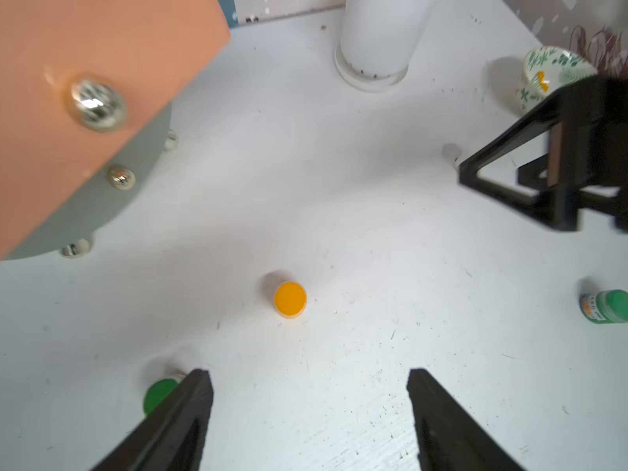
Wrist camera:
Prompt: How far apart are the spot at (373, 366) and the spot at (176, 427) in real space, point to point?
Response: roughly 10 in

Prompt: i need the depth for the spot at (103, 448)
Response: roughly 9 in

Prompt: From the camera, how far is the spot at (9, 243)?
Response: roughly 5 in

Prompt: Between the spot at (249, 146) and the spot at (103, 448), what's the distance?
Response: roughly 13 in

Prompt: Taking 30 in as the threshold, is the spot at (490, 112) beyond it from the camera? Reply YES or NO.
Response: NO

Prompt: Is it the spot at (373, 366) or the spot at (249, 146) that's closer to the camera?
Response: the spot at (373, 366)

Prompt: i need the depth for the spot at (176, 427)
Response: roughly 3 in

